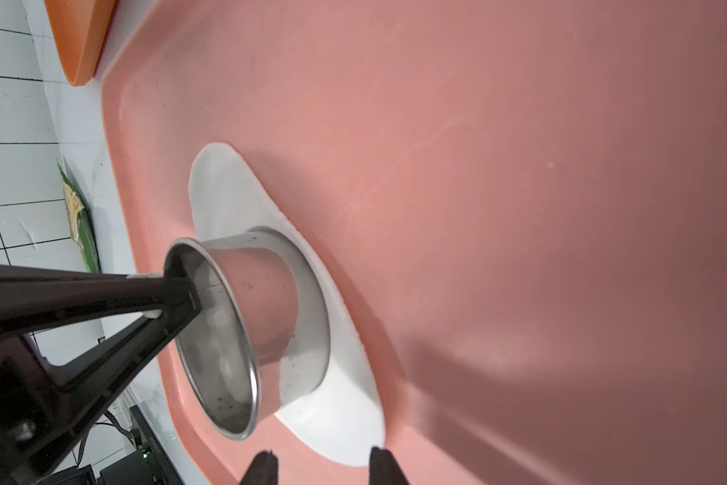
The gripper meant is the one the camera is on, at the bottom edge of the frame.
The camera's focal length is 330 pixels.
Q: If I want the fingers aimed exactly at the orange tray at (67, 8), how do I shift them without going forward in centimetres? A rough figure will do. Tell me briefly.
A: Roughly 22 cm to the left and 15 cm up.
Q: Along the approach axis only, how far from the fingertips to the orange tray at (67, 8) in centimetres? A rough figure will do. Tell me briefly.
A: 28 cm.
